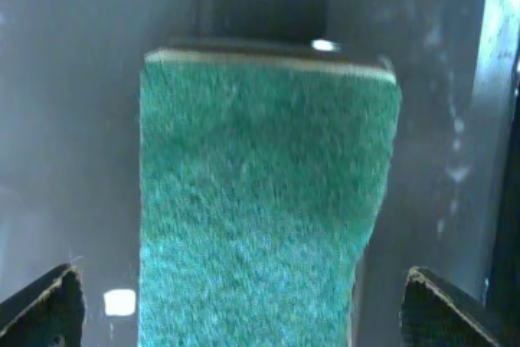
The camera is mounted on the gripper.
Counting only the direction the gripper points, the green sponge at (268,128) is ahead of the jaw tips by 1.9 cm.
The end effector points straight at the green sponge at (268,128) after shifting 0.6 cm to the right and 2.8 cm up.
